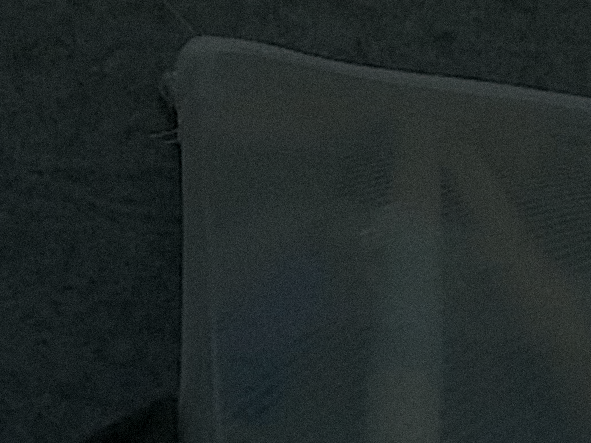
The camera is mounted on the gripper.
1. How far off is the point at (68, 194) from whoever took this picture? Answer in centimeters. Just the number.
27.0
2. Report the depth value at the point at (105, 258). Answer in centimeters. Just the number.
27.1
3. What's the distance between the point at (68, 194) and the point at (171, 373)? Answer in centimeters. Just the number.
5.5
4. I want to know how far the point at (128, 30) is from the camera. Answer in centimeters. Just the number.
27.4
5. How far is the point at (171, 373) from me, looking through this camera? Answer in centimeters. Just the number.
27.3
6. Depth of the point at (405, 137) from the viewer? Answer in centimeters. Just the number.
26.3
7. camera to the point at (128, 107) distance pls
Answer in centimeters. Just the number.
27.3
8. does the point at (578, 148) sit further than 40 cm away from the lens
No
